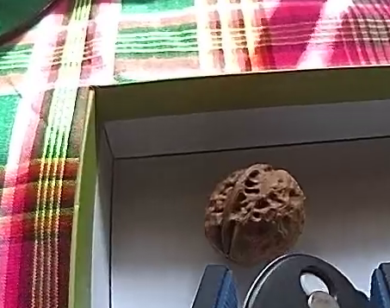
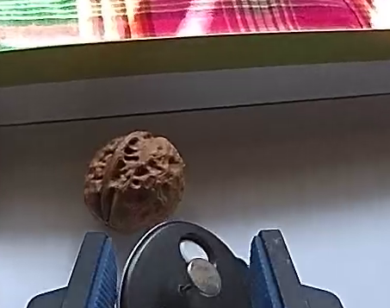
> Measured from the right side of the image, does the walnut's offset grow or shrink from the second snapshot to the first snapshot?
shrink
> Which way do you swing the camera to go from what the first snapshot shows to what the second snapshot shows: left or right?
right
